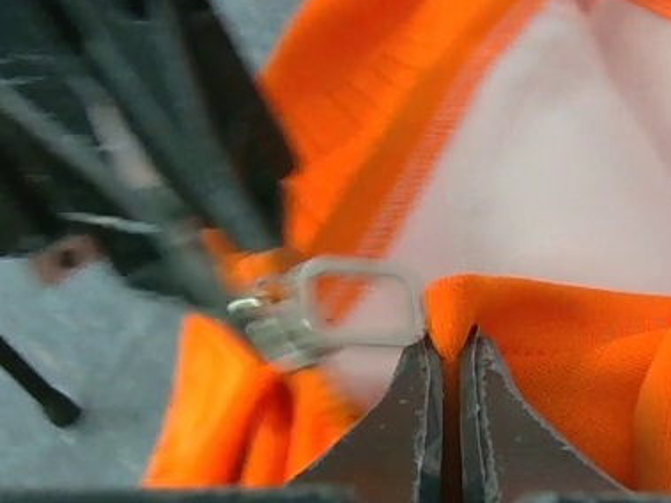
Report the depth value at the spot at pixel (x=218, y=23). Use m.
0.208

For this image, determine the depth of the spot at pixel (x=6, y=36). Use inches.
6.9

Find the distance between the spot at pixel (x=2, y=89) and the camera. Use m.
0.172

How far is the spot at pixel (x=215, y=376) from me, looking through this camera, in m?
0.364

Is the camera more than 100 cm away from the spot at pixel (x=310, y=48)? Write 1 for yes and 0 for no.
0

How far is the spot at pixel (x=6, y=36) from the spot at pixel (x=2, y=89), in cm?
1.2

